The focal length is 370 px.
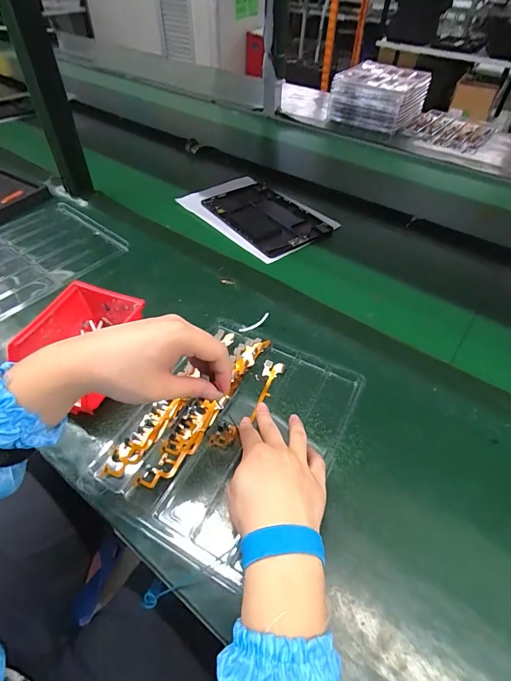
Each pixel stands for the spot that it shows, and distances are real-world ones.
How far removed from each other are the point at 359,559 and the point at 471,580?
0.098 m

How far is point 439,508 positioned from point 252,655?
0.236 meters

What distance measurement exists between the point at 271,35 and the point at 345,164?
0.457 metres

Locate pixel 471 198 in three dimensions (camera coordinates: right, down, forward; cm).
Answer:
(59.8, -39.4, 102.3)

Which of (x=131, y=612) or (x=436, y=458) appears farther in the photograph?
(x=131, y=612)

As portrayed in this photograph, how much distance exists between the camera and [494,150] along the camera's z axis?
1095 millimetres

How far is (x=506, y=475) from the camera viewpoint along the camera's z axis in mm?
389

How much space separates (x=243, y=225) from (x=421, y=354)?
409 mm

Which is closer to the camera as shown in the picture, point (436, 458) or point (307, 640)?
point (307, 640)

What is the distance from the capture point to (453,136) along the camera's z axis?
116.2 cm

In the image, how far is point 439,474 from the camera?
0.391 meters

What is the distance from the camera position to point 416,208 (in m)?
1.097

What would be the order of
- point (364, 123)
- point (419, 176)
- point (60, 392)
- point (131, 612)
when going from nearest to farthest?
point (60, 392) < point (131, 612) < point (419, 176) < point (364, 123)

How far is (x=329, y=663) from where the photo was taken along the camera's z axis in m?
0.226

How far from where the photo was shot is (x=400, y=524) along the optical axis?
1.176 ft

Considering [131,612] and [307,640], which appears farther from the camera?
[131,612]

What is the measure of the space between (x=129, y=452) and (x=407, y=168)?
3.437ft

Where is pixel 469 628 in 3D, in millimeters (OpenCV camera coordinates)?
(177, 237, 304)

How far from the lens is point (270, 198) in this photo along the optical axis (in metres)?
0.804

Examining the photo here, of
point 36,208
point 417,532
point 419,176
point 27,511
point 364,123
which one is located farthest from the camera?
point 364,123

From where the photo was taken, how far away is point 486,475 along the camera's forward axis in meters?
0.390

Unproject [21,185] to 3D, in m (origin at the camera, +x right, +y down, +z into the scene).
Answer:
(-0.512, -0.340, 0.807)

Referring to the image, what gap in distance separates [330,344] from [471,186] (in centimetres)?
81.0
